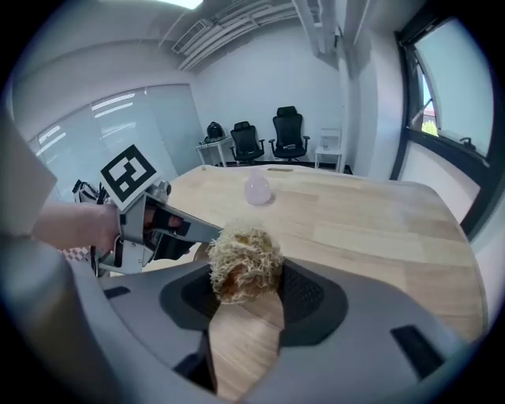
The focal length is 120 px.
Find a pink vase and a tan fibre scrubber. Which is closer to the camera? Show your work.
Pink vase: at (256, 188), depth ≈ 31.7 cm
Tan fibre scrubber: at (246, 259), depth ≈ 6.6 cm
Compare the depths: 6.6 < 31.7
Closer: tan fibre scrubber
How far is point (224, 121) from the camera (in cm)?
237.5
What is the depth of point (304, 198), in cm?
31.2
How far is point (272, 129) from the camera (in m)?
2.06
